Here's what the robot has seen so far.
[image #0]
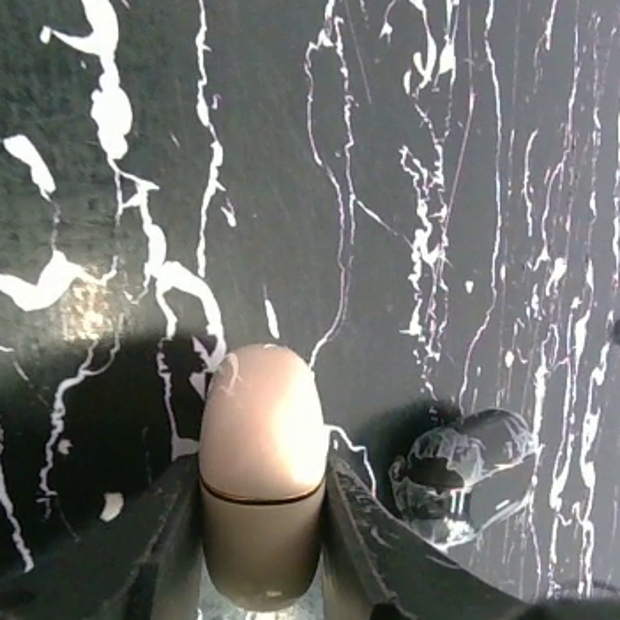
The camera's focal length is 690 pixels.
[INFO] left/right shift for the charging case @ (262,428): right 0.1 cm
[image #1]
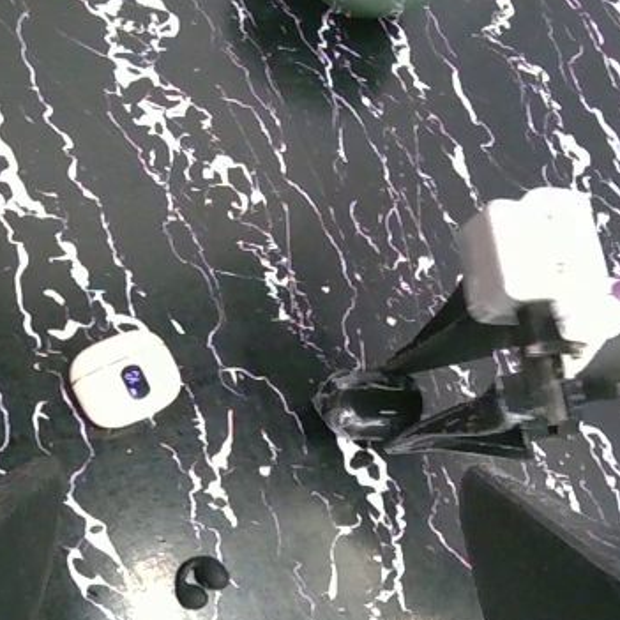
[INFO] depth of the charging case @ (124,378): 34.9 cm
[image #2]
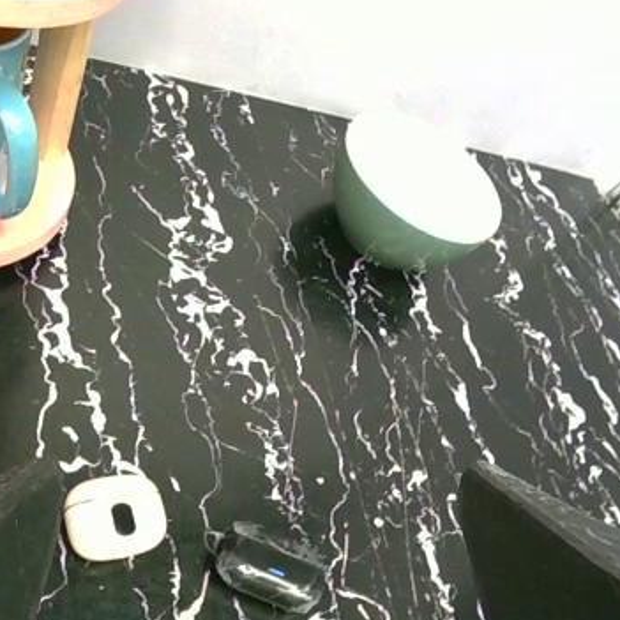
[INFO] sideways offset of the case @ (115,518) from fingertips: left 8.0 cm
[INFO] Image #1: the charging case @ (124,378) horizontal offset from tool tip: left 7.1 cm
